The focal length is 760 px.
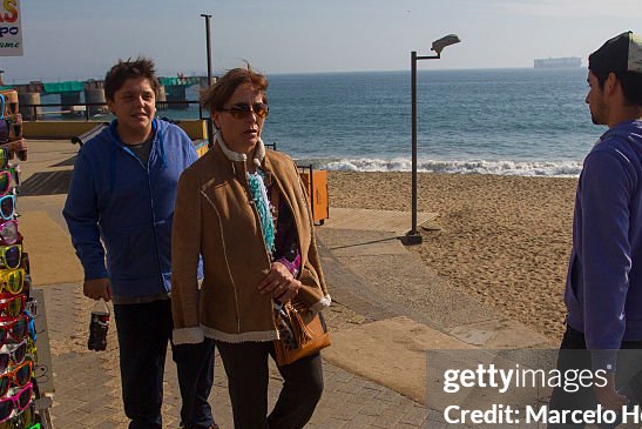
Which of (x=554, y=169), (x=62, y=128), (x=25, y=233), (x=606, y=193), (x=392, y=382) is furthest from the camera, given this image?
(x=554, y=169)

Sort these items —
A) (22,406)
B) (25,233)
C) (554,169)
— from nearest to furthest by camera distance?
(22,406)
(25,233)
(554,169)

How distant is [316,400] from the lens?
3360mm

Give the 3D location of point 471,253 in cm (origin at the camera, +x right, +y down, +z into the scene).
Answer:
(209, 55, 1066)

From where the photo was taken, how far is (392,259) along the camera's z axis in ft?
32.4

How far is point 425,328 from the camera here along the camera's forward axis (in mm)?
6444

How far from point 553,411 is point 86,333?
413 centimetres

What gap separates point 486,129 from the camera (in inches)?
2471

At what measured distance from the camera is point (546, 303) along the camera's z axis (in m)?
8.02

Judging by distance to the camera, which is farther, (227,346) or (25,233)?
(25,233)

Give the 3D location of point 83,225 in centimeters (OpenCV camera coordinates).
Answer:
(-116, 5, 373)

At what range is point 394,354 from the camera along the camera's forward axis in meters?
5.65

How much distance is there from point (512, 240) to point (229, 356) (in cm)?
923

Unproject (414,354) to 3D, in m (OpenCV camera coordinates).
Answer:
(0.70, 1.05, 5.68)

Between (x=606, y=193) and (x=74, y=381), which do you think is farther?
(x=74, y=381)

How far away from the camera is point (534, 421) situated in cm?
445

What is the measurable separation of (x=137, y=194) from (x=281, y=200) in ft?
2.69

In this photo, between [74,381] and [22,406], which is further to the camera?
[74,381]

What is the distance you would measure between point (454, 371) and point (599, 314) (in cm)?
273

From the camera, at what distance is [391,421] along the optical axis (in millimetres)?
4398

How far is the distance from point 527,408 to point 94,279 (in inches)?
107

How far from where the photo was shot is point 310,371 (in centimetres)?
326

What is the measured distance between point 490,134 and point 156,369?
5632 centimetres
